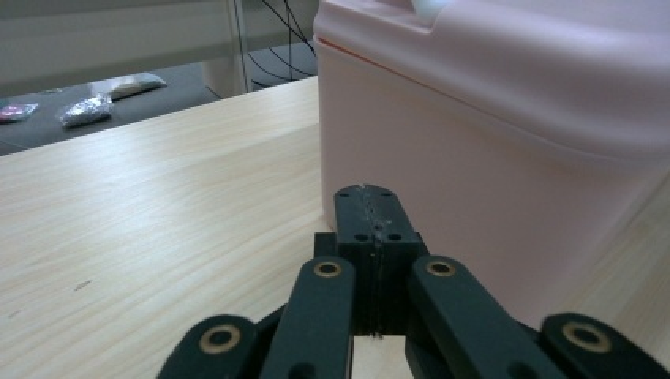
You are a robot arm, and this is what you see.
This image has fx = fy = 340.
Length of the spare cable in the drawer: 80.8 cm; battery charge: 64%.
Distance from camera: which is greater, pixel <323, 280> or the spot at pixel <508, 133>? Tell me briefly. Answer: Farther: the spot at pixel <508, 133>
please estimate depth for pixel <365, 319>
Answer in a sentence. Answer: That's 83 millimetres.
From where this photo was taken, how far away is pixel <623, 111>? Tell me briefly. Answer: Depth: 78 millimetres.
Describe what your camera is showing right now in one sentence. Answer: My black gripper is closed in front of a large pale pink container on a light wood-grain table, with some shiny packets and dark cables visible in the background.
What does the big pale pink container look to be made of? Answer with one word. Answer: Plastic
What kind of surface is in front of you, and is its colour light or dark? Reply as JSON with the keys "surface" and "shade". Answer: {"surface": "wood-grain tabletop", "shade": "light"}
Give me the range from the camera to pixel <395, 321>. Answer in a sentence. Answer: I'd say 82 millimetres.
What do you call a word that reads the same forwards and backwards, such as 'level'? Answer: A word that reads the same in both directions is called a palindrome.
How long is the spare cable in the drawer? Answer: The spare cable in the drawer is 80.8 cm long.
